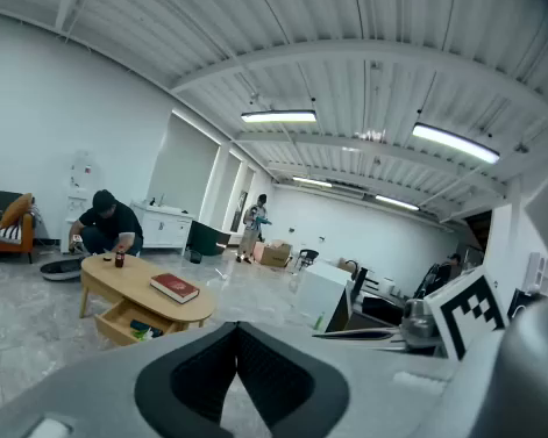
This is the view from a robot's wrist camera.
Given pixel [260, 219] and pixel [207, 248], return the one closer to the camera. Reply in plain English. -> Of pixel [207, 248] and pixel [260, 219], the one nearer the lens is pixel [207, 248].
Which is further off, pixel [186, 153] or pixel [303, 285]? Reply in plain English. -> Given pixel [186, 153] and pixel [303, 285], the farther one from the lens is pixel [186, 153].
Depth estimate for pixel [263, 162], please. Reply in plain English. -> In this image, the depth of pixel [263, 162] is roughly 5.28 m.
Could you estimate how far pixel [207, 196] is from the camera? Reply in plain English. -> The range from the camera to pixel [207, 196] is 4.03 m.
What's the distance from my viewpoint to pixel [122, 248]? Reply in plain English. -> Along the camera's viewing axis, pixel [122, 248] is 0.92 m out.
